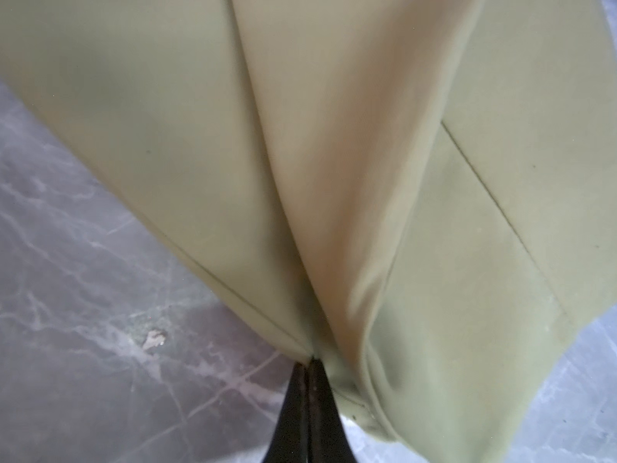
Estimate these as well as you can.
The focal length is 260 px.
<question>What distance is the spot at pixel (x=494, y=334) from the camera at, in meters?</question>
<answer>0.105 meters</answer>
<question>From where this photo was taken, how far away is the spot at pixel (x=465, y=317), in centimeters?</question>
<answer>10.0 centimeters</answer>
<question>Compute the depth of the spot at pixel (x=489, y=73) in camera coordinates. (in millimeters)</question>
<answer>92 millimeters</answer>
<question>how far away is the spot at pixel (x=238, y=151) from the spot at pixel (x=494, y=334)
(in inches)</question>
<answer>4.7 inches</answer>
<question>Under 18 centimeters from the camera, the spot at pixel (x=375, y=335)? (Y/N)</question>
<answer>Y</answer>
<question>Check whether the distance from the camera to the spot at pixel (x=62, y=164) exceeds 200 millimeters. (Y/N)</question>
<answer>N</answer>
